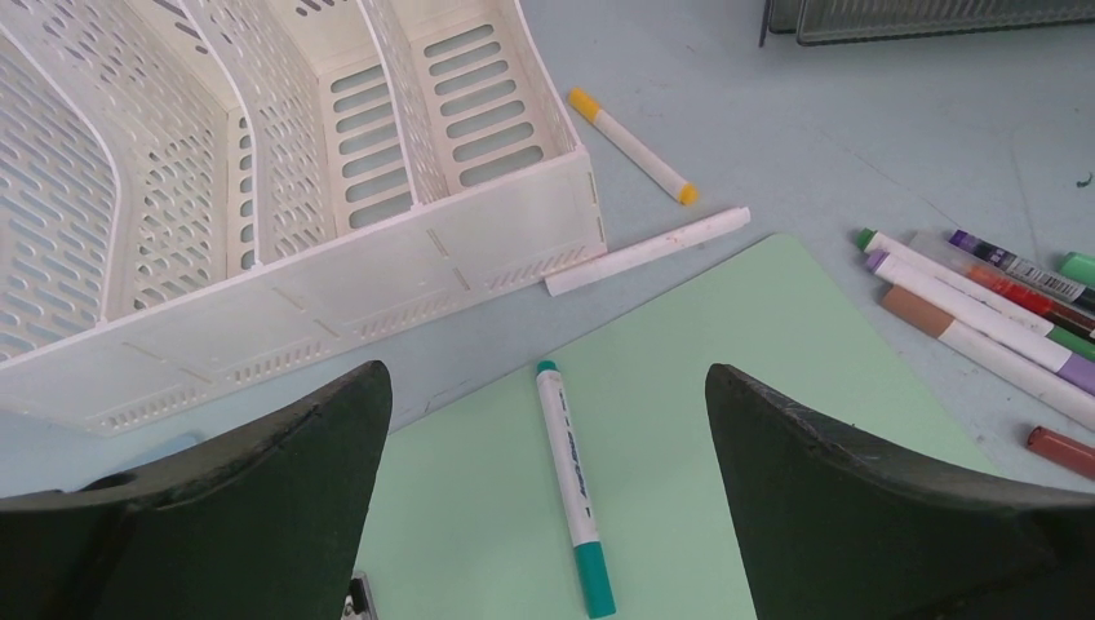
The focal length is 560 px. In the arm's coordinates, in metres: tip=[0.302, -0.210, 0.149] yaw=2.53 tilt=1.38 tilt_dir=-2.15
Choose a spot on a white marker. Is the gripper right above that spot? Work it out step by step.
White marker: at (678, 187)
Spot straight below the gripper: (600, 483)
Error right in the picture ≈ 0.057 m
Error up in the picture ≈ 0.167 m
Picture right, in the arm's axes = (cos(yaw), sin(yaw)) = (cos(2.53), sin(2.53)) = (-0.819, 0.574)
Picture up, in the arm's axes = (-sin(yaw), cos(yaw)) = (-0.574, -0.819)
Move = error right × picture right + error up × picture up = 0.057 × (-0.819, 0.574) + 0.167 × (-0.574, -0.819) = (-0.143, -0.104) m
Target = tip + move = (0.302, -0.210) + (-0.143, -0.104) = (0.159, -0.314) m
Length of the move = √((-0.143)² + (-0.104)²) = 0.177 m
Lined up (within 0.02 m)? 0.177 ≥ 0.02, so no
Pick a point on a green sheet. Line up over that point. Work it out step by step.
Green sheet: at (465, 556)
Spot straight below the gripper: (600, 483)
Error right in the picture ≈ -0.066 m
Error up in the picture ≈ -0.031 m
Picture right, in the arm's axes = (cos(yaw), sin(yaw)) = (cos(2.53), sin(2.53)) = (-0.819, 0.574)
Picture up, in the arm's axes = (-sin(yaw), cos(yaw)) = (-0.574, -0.819)
Move = error right × picture right + error up × picture up = -0.066 × (-0.819, 0.574) + (-0.031) × (-0.574, -0.819) = (0.072, -0.012) m
Target = tip + move = (0.302, -0.210) + (0.072, -0.012) = (0.374, -0.222) m
Length of the move = √(0.072² + (-0.012)²) = 0.073 m
Lined up before moving (within 0.02 m)? 0.073 ≥ 0.02, so no
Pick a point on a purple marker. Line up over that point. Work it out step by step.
Purple marker: at (1051, 283)
Spot straight below the gripper: (600, 483)
Error right in the picture ≈ 0.225 m
Error up in the picture ≈ 0.082 m
Picture right, in the arm's axes = (cos(yaw), sin(yaw)) = (cos(2.53), sin(2.53)) = (-0.819, 0.574)
Picture up, in the arm's axes = (-sin(yaw), cos(yaw)) = (-0.574, -0.819)
Move = error right × picture right + error up × picture up = 0.225 × (-0.819, 0.574) + 0.082 × (-0.574, -0.819) = (-0.231, 0.062) m
Target = tip + move = (0.302, -0.210) + (-0.231, 0.062) = (0.071, -0.148) m
Length of the move = √((-0.231)² + 0.062²) = 0.239 m
Lined up before moving (within 0.02 m)? 0.239 ≥ 0.02, so no
